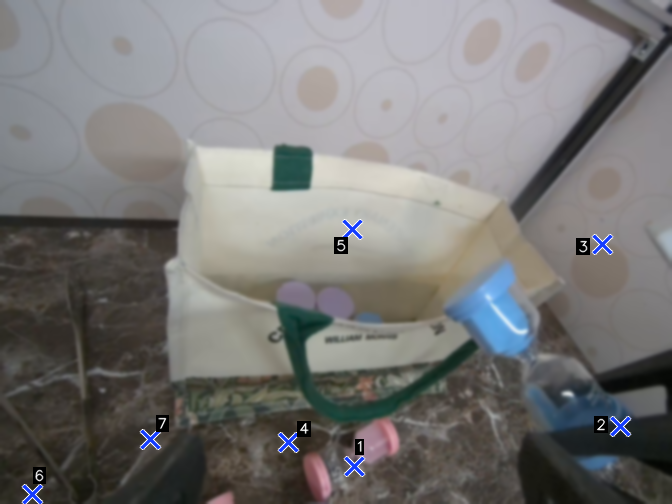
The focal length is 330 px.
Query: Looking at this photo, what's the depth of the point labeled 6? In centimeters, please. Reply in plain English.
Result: The estimated depth of the point labeled 6 from the camera is 28.2 centimeters.
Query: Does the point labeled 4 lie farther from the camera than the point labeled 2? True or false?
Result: True
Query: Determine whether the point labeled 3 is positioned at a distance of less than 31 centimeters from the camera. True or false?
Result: False
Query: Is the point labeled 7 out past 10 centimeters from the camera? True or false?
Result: True
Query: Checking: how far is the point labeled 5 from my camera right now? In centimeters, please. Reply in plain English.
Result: The point labeled 5 appears at a camera distance of 38.6 centimeters.
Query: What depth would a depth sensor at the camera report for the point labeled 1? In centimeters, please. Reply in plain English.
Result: The range from the camera to the point labeled 1 is 35.6 centimeters.
